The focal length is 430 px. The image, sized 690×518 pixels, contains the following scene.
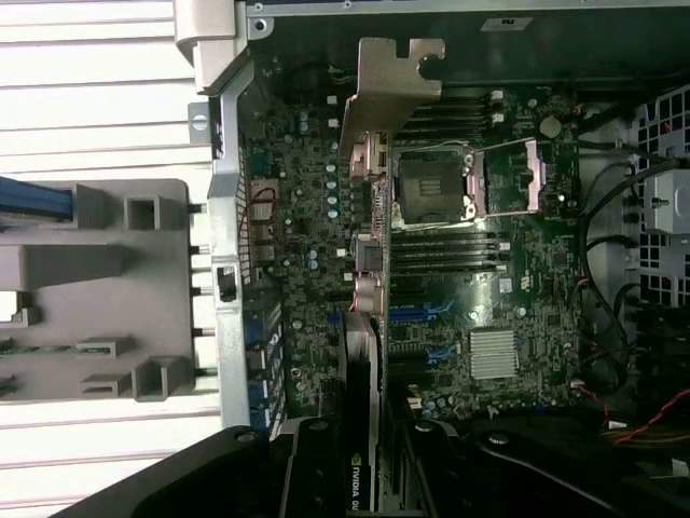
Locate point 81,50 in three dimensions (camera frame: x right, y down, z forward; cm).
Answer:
(-24.9, -20.2, 39.7)

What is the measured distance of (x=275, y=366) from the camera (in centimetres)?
34.3

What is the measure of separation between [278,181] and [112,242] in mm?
170

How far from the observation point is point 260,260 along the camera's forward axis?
37.4 cm

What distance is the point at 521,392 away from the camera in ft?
1.330

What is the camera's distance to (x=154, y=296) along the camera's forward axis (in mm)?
406

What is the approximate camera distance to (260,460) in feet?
0.317

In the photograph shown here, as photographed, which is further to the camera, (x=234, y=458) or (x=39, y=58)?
(x=39, y=58)

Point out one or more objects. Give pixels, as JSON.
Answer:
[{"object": "gpu", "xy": [367, 325]}]

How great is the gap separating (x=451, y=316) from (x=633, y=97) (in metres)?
0.273

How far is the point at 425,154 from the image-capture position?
39.0cm

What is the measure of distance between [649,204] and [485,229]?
12.7 centimetres

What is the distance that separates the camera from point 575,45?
30.8 centimetres

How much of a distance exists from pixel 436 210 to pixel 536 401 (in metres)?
0.209

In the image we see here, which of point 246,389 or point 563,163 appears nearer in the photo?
point 246,389

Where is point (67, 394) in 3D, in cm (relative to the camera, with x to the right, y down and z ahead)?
(-26.6, 12.5, 40.4)

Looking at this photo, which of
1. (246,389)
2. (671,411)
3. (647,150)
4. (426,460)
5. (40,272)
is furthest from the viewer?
(647,150)

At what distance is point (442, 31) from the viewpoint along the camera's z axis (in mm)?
273
